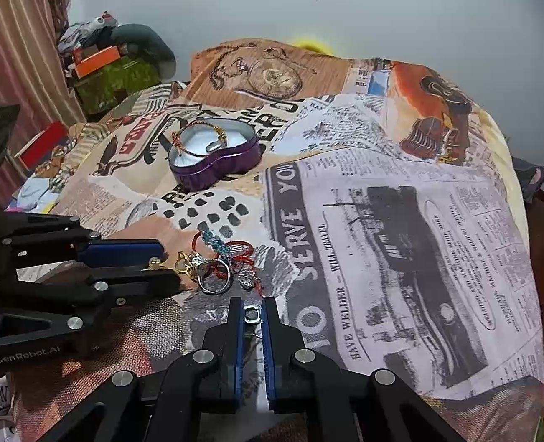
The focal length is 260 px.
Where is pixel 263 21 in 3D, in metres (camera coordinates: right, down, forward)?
(-0.014, -1.097, 1.098)

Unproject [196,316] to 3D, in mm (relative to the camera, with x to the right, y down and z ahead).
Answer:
(-40, 52, 129)

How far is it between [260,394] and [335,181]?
0.560 feet

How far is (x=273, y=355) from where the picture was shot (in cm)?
7.8

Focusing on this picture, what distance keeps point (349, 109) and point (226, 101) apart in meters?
0.29

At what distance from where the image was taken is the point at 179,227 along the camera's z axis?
7.09 inches

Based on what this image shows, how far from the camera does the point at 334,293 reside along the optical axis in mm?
140

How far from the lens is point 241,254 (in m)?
0.16

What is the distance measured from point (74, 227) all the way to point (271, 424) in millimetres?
169

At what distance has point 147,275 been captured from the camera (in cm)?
12.6

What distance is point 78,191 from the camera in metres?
0.28

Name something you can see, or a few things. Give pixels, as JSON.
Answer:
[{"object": "small silver ring", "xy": [252, 314]}]

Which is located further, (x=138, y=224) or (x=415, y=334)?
(x=138, y=224)

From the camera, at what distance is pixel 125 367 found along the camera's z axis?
9.5 centimetres

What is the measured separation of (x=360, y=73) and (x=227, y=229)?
681 millimetres

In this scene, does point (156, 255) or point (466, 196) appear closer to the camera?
point (156, 255)

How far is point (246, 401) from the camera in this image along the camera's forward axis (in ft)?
0.28
